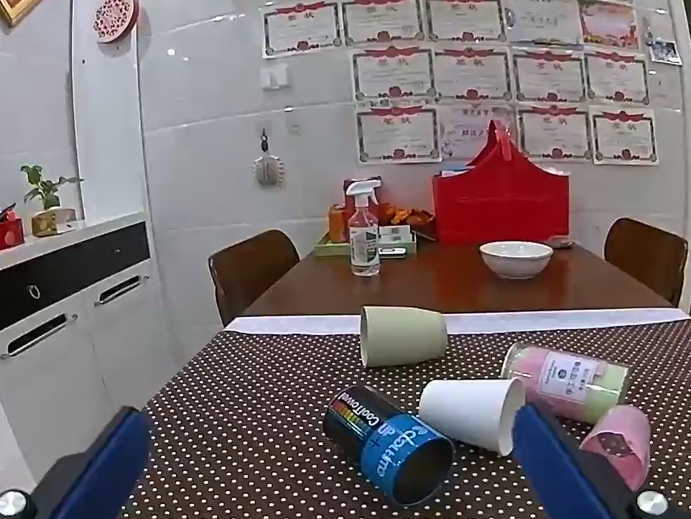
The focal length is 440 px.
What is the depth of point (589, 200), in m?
1.340
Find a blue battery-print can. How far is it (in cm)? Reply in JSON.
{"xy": [395, 449], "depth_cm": 31.7}
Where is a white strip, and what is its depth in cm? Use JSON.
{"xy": [483, 323], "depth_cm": 67.9}
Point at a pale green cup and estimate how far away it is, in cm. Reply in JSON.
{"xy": [399, 336], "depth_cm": 54.9}
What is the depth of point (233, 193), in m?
1.575
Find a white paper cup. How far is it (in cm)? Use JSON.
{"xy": [467, 410], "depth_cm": 37.0}
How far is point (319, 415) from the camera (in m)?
0.475
